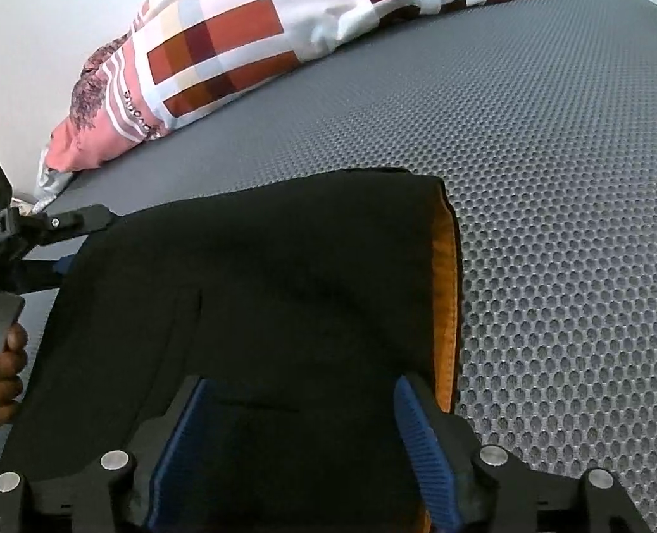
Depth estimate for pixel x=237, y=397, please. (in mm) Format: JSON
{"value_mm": 129}
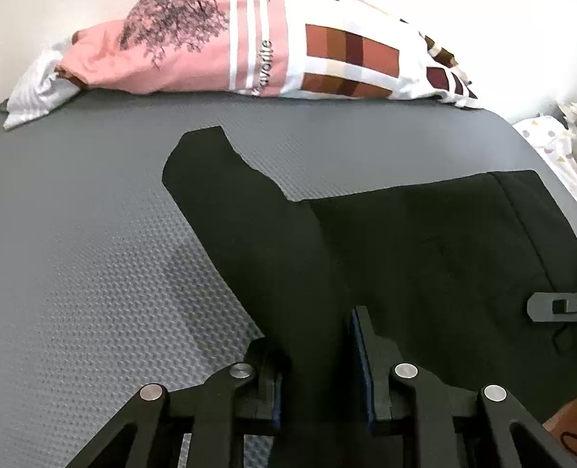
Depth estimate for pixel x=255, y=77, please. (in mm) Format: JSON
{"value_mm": 336}
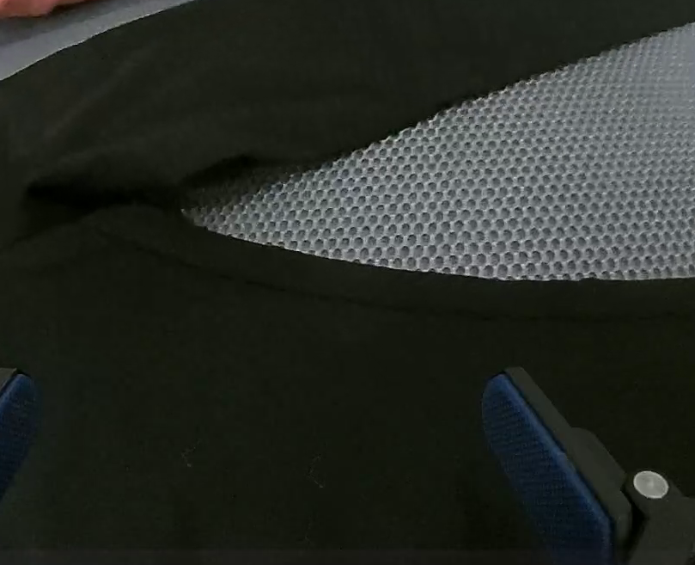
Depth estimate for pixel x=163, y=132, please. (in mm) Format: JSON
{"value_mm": 249}
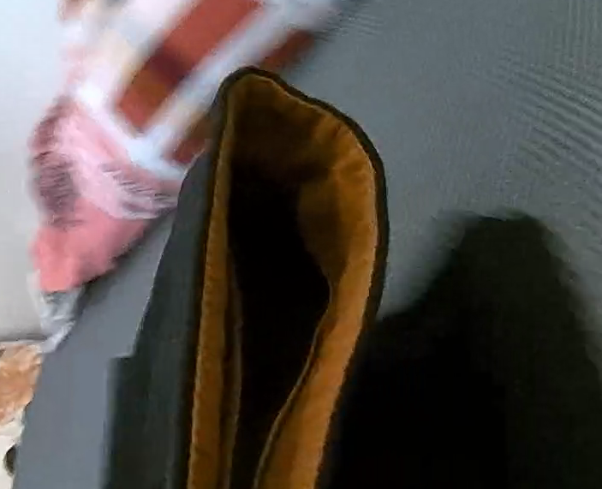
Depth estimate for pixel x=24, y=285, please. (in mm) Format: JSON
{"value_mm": 829}
